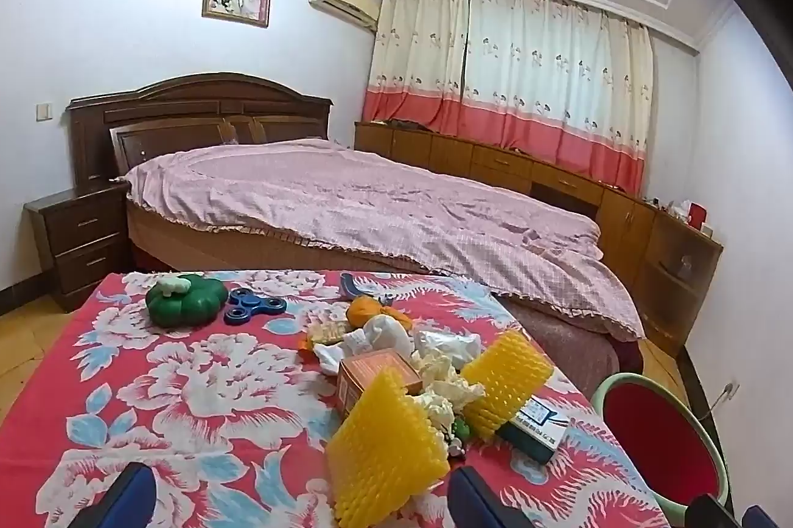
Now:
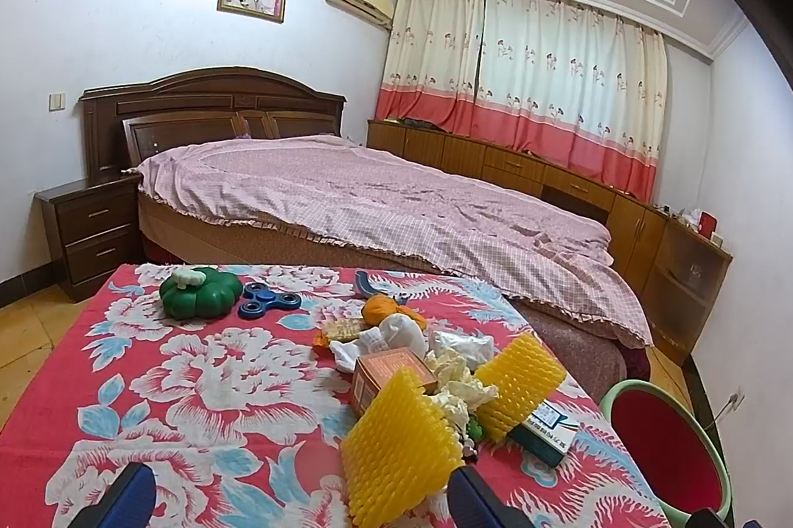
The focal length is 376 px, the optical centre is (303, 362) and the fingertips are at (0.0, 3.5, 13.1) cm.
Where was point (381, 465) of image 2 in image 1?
[365, 467]
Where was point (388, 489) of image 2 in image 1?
[372, 491]
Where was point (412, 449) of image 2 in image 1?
[395, 450]
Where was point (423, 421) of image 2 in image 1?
[405, 422]
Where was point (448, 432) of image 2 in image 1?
[430, 432]
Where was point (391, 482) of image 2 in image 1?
[375, 483]
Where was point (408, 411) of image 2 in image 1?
[390, 412]
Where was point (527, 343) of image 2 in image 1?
[513, 340]
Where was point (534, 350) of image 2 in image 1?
[521, 347]
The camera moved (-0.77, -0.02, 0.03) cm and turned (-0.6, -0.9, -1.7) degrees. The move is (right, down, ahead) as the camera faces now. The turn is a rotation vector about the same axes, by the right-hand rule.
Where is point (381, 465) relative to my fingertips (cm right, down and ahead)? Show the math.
Match in image 1: (365, 467)
Lens distortion: too large to triangulate
Depth ≈ 20.5 cm
Right of the camera ≈ 4.4 cm
Down from the camera ≈ 5.9 cm
From the fingertips = (right, down, depth) - fingertips = (4.4, 5.9, 20.5) - (0.0, 3.5, 13.1) = (4.4, 2.4, 7.4) cm
Would the fingertips close on that exact spot? no
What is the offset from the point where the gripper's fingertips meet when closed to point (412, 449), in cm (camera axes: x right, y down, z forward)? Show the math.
Match in image 1: (395, 450)
Lens distortion: too large to triangulate
Depth ≈ 18.9 cm
Right of the camera ≈ 5.8 cm
Down from the camera ≈ 4.6 cm
From the fingertips = (right, down, depth) - fingertips = (5.8, 4.6, 18.9) - (0.0, 3.5, 13.1) = (5.8, 1.1, 5.8) cm
Would the fingertips close on that exact spot? no
